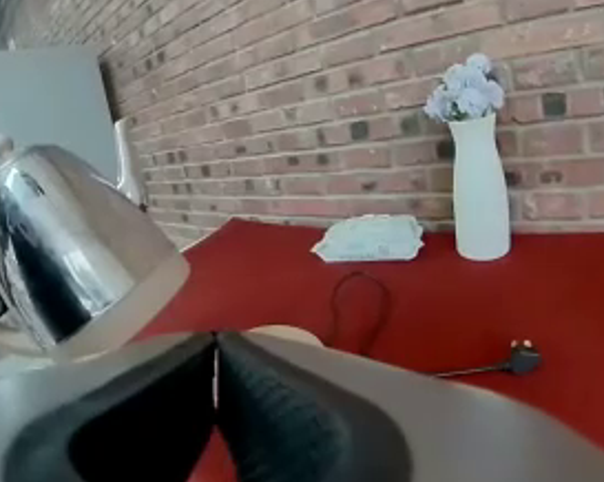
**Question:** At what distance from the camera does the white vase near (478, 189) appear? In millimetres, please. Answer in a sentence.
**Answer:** From the lens, the white vase near (478, 189) is about 556 millimetres away.

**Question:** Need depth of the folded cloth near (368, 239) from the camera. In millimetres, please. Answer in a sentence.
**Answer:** The folded cloth near (368, 239) lies at roughly 667 millimetres from the camera.

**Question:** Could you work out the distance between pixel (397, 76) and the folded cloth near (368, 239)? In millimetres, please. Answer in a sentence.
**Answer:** In the real scene, pixel (397, 76) and the folded cloth near (368, 239) are separated by 331 millimetres, point to point.

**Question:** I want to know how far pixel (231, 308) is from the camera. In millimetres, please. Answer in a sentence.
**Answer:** Pixel (231, 308) appears at a camera distance of 594 millimetres.

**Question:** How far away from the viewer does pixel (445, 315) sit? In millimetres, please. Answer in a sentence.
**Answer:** The camera is separated from pixel (445, 315) by 488 millimetres.

